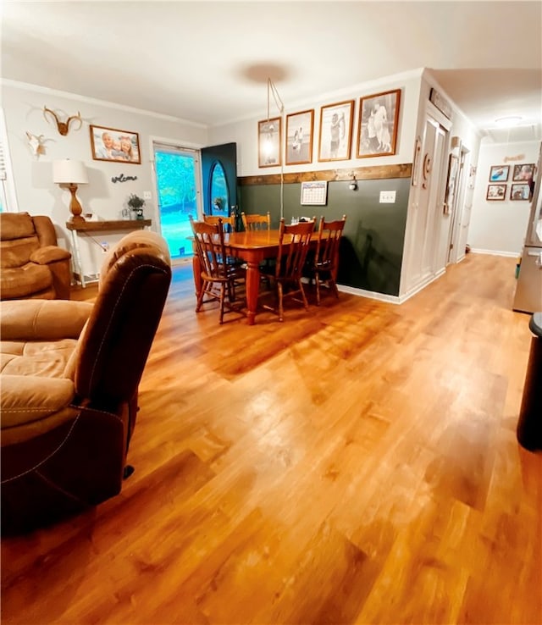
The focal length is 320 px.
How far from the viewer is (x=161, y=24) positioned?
2438mm

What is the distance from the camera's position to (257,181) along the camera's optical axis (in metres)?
4.99

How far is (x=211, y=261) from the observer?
3176 millimetres

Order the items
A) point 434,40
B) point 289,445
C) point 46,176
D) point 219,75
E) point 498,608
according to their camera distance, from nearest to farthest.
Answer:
point 498,608, point 289,445, point 434,40, point 219,75, point 46,176

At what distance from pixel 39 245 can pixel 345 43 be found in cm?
361

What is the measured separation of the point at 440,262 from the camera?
5.20m

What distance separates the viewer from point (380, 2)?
214 cm

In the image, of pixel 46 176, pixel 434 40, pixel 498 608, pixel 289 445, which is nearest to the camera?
pixel 498 608

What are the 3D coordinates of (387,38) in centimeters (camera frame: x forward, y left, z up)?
(260, -94, 222)

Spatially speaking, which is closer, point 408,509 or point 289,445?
point 408,509

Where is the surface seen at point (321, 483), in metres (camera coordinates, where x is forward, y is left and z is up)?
(1.35, -0.21, -0.72)

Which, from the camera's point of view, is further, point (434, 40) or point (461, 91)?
point (461, 91)

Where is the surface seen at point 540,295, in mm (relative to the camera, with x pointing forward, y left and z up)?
(3271, -2745, 177)

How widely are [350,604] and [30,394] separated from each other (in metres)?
1.14

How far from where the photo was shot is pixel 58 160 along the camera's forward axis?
13.1ft

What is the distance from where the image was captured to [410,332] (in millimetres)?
2932

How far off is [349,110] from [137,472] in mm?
4094

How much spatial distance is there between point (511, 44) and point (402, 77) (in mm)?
911

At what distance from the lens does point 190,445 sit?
5.07 ft

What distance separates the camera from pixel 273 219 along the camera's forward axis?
16.1ft

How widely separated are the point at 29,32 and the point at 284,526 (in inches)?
155

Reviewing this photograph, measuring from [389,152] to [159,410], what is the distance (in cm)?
345

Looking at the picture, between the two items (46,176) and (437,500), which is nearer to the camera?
(437,500)
